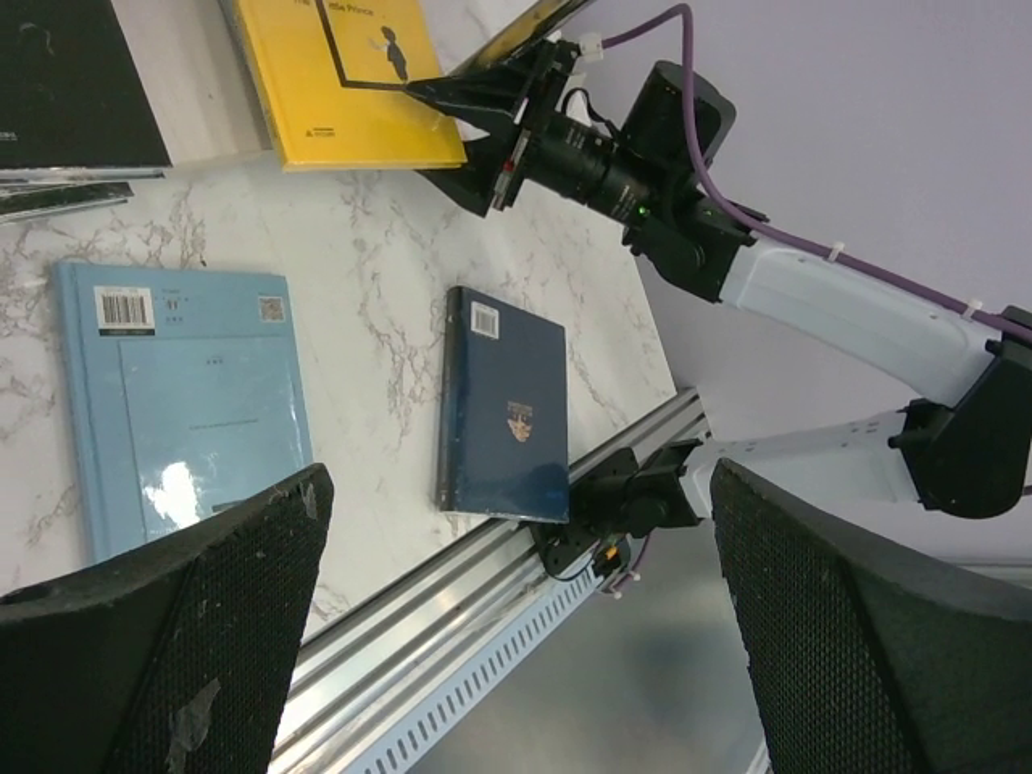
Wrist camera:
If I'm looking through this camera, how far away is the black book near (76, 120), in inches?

~11.4 inches.

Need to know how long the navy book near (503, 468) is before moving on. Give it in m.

~0.214 metres.

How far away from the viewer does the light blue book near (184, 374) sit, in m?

~0.427 metres.

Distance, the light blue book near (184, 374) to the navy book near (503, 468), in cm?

~28.5 centimetres.

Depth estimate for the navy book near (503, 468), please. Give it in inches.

~23.6 inches.

